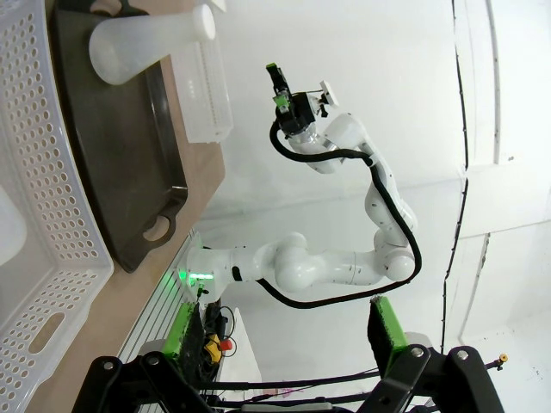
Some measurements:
the spot at (x=492, y=156) distance to camera = 143.7 centimetres
closer to camera (the spot at (x=479, y=281) vs the spot at (x=207, y=367)) = The spot at (x=207, y=367)
lens-to-spot at (x=121, y=14) distance = 41.0 centimetres
camera range to the spot at (x=102, y=290) = 35.7 centimetres
depth to the spot at (x=281, y=258) = 93.0 centimetres
viewer distance to the spot at (x=210, y=280) = 97.7 centimetres
